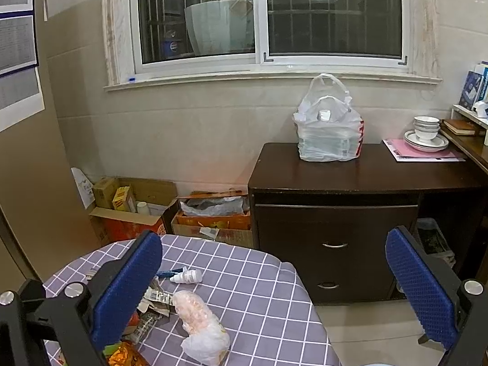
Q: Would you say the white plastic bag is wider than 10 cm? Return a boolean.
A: true
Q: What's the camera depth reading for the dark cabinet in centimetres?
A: 87.6
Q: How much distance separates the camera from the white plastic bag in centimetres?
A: 98.5
